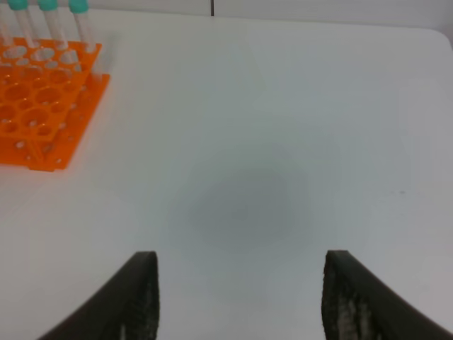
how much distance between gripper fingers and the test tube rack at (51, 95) 40.7 cm
